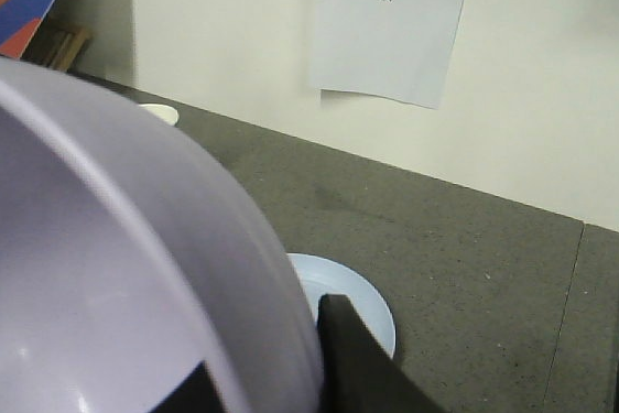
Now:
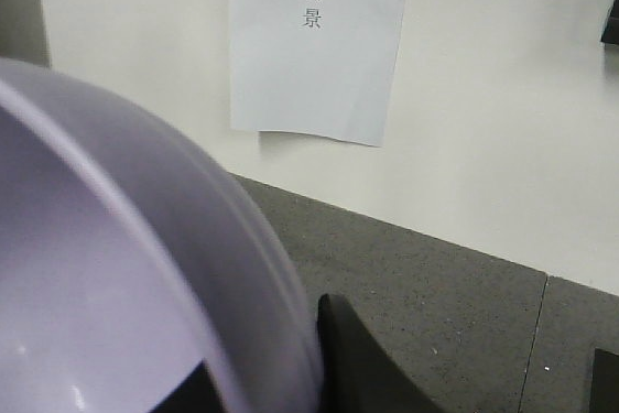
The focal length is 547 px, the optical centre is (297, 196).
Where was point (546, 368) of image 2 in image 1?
[585, 292]
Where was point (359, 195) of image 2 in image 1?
[415, 154]
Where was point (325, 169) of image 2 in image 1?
[385, 130]
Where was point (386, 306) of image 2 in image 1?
[443, 243]
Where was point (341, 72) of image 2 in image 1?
[407, 41]
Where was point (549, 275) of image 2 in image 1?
[585, 223]
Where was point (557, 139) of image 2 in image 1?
[598, 99]
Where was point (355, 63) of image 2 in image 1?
[420, 33]
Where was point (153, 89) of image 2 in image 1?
[230, 60]
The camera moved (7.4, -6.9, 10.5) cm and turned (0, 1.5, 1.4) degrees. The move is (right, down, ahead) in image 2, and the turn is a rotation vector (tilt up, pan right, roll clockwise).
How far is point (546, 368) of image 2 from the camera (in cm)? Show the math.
Same point in image 1: (585, 292)
Lens distortion: small
Corrected for the turn = (585, 292) rotated by (0, -1.5, -1.4) degrees = (569, 284)
Shift in y = 284 − 368 = -84 px
Pixels from centre = 284 − 196 = 88 px
Depth = (focal length × move down − pixels from centre × move ahead) / shift = (547 × (-6.9) − 88 × 10.5) / (-84) = (-3774.3 − 924) / (-84) = -4698.3 / (-84) = 55.9 cm
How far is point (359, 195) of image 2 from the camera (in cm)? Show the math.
Same point in image 1: (415, 154)
Lens distortion: small
Corrected for the turn = (415, 154) rotated by (0, -1.5, -1.4) degrees = (399, 152)
Shift in y = 152 − 195 = -43 px
Pixels from centre = 152 − 196 = -44 px
Depth = (focal length × move down − pixels from centre × move ahead) / shift = (547 × (-6.9) − (-44) × 10.5) / (-43) = (-3774.3 − (-462)) / (-43) = -3312.3 / (-43) = 77.0 cm
